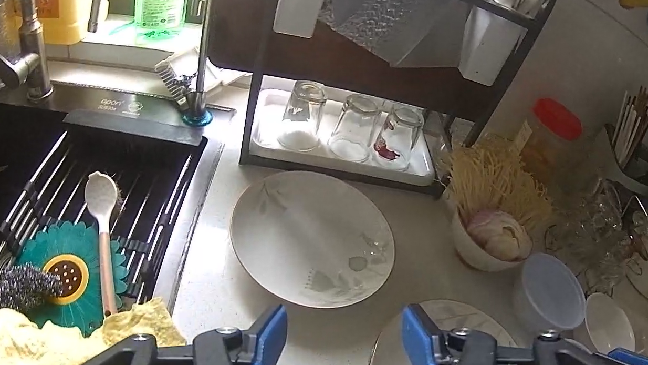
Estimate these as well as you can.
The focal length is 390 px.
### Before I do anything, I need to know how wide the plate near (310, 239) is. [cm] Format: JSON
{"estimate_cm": 18.4}

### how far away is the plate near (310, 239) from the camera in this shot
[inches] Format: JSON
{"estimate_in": 18.2}

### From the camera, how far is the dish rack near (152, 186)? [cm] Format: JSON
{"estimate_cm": 51.7}

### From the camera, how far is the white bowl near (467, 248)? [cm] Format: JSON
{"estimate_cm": 46.6}

